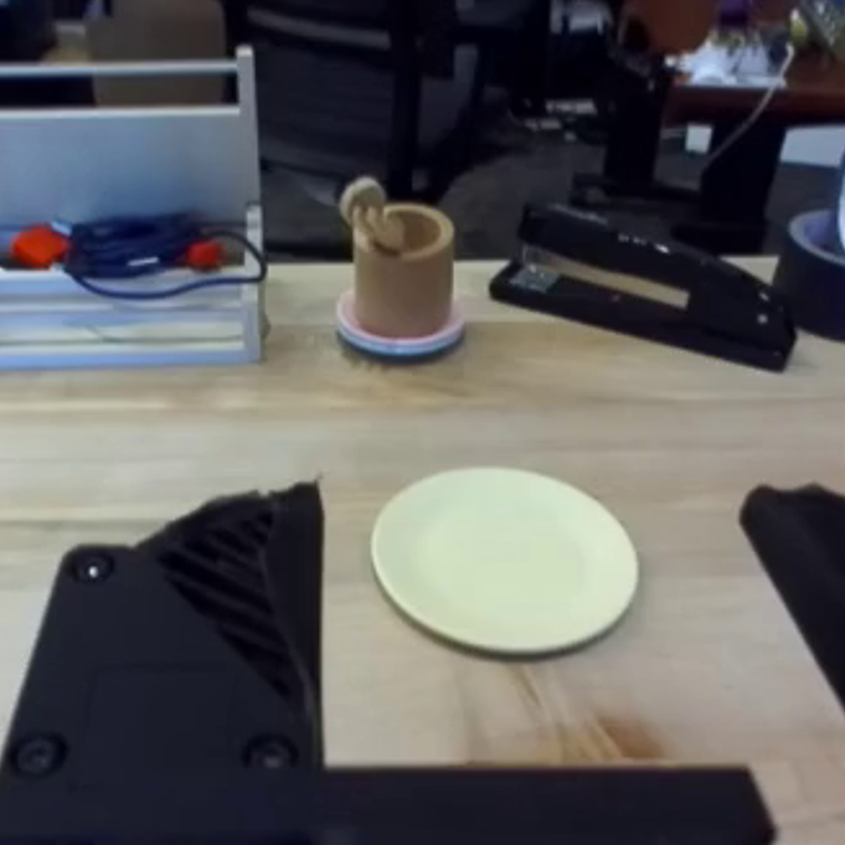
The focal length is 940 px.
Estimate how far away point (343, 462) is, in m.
0.481
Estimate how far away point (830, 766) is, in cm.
33.5
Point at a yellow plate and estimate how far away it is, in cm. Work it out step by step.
Location: (503, 557)
Edges: (374, 561), (635, 561)
Apparent size = 635 − 374 = 261 px
Actual size ≈ 11.4 cm
Distance = focal length × actual size ÷ apparent size = 940 × 11.4 ÷ 261 = 41.1 cm
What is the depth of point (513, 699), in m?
0.360
